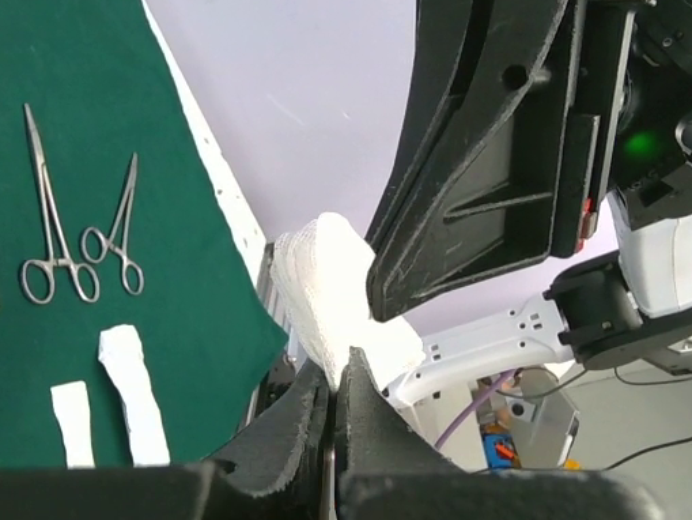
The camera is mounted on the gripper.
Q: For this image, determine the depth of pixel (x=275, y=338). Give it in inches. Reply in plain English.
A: Seen from the camera, pixel (x=275, y=338) lies at a depth of 26.5 in.
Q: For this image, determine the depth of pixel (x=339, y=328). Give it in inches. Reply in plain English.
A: Seen from the camera, pixel (x=339, y=328) lies at a depth of 5.2 in.
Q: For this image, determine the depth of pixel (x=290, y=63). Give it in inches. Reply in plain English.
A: Seen from the camera, pixel (x=290, y=63) lies at a depth of 26.7 in.
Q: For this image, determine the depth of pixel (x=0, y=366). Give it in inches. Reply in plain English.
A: Seen from the camera, pixel (x=0, y=366) lies at a depth of 11.6 in.
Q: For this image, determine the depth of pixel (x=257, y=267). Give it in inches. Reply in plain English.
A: Seen from the camera, pixel (x=257, y=267) lies at a depth of 28.3 in.
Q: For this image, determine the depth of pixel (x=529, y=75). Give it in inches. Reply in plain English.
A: Seen from the camera, pixel (x=529, y=75) lies at a depth of 6.0 in.
